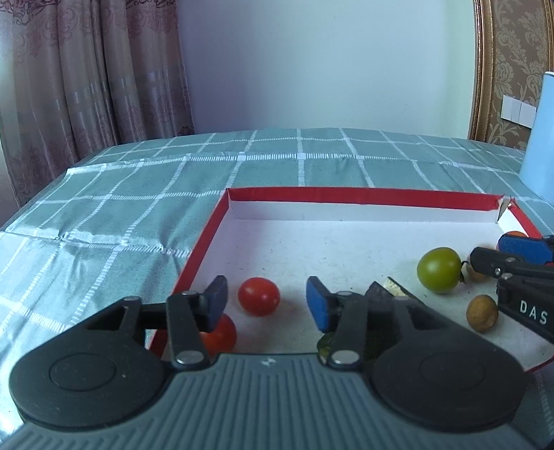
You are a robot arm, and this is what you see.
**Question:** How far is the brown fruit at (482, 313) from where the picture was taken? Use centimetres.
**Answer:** 13.1 centimetres

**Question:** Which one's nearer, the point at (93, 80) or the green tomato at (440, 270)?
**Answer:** The green tomato at (440, 270)

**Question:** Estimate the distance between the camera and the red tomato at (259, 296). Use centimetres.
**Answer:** 16.1 centimetres

